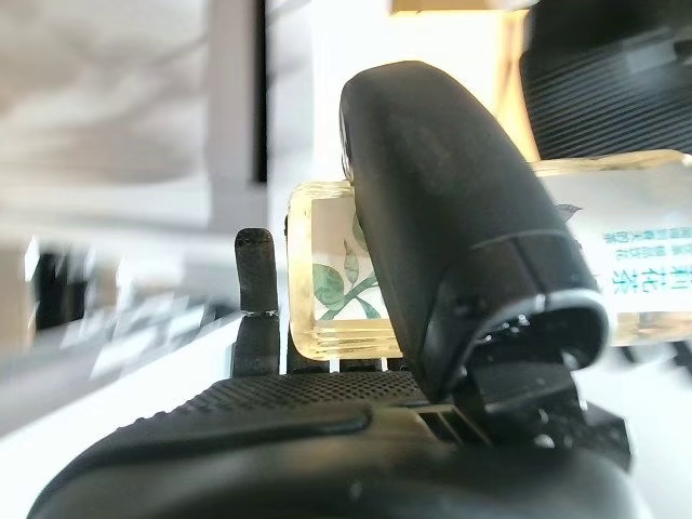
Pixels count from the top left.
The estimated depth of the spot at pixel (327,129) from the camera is 27.0 cm.
